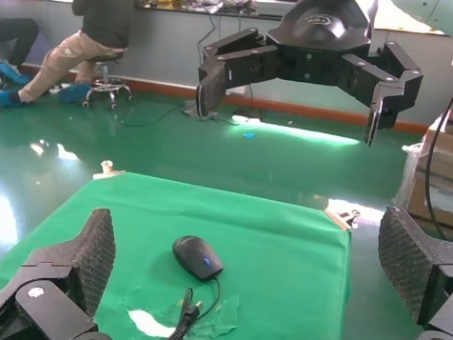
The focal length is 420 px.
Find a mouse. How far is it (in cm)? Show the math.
Position in the image: (197, 255)
Edge pixels: (180, 237), (213, 277)
Span in the image = sqrt((213 - 180)^2 + (277 - 237)^2) = 52 px
True span: about 9.4 cm
Depth = focal length * true span / span in the image = 420 * 9.4 / 52 = 75.9 cm
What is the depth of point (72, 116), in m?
3.184
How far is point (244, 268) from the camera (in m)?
0.730
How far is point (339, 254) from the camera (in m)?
0.769
